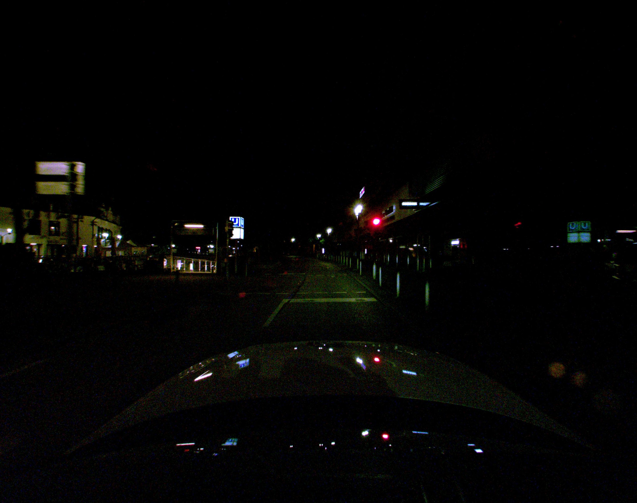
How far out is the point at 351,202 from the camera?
39652 mm

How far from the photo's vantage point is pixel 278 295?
824 cm

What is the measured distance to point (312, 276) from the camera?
1399 centimetres

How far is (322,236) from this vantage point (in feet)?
193

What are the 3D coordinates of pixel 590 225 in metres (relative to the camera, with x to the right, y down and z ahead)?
(6.76, -0.63, 6.03)

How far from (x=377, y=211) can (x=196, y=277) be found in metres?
14.1

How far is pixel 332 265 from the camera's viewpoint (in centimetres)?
2450

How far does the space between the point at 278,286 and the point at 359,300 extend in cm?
430

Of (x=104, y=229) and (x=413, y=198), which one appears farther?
(x=104, y=229)

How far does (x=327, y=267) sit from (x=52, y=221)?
39330 mm

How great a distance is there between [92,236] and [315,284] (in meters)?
43.8

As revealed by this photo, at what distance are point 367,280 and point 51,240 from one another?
44.5 m

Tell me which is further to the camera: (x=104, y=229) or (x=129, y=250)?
(x=104, y=229)

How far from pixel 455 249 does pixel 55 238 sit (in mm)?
47999

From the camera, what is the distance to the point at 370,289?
29.3 feet

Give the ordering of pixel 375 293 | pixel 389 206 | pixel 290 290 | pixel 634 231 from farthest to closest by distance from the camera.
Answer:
1. pixel 389 206
2. pixel 290 290
3. pixel 375 293
4. pixel 634 231

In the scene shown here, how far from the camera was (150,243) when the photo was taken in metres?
66.6

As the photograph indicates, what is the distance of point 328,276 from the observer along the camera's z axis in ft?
46.8

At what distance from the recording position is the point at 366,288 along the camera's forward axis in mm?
9500

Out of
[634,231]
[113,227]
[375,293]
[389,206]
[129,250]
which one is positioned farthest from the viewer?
[113,227]

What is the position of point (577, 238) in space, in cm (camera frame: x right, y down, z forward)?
(658, -30, 615)

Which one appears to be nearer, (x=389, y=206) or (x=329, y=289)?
(x=329, y=289)

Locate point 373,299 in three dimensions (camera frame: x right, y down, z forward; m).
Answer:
(1.55, 1.50, 7.30)
